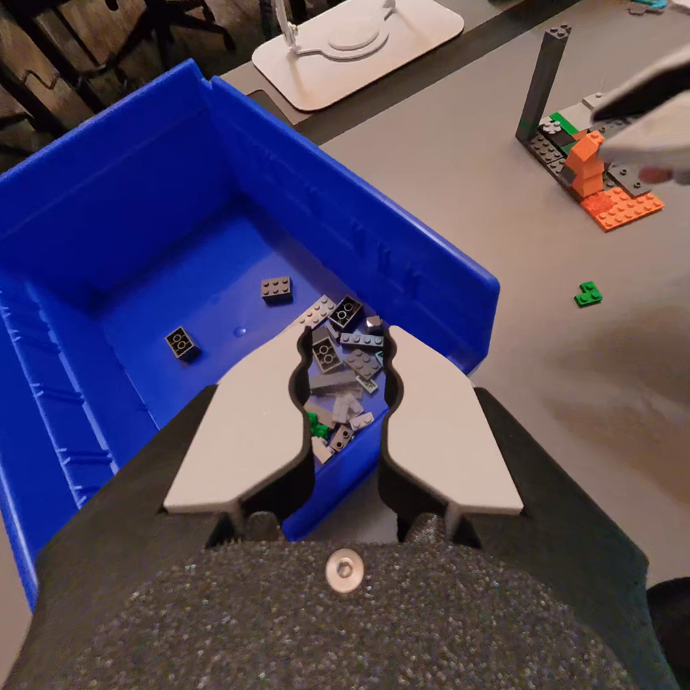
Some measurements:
In this photo, does the blue bin seen at <108, 203> lie less than 0.1 m from the point the shot was taken from? Answer yes or no.
Answer: No.
Depth to the small green L-shaped plate seen at <588, 294>, please.
Answer: About 0.227 m.
distance from camera to the grey table seen at <443, 166>?
Answer: About 0.300 m.
How far apart are the grey table seen at <443, 166> and the small green L-shaped plate seen at <588, 294> in real space, point to point?
Answer: About 0.171 m.
From the camera, how far is the dark upright pillar seen at <545, 81>?
Answer: About 0.250 m.
What's the distance to the point at <173, 41> from the camera position?
Answer: About 1.783 m.
Compute the depth of the point at <124, 407> in camera coordinates.
Answer: About 0.228 m.
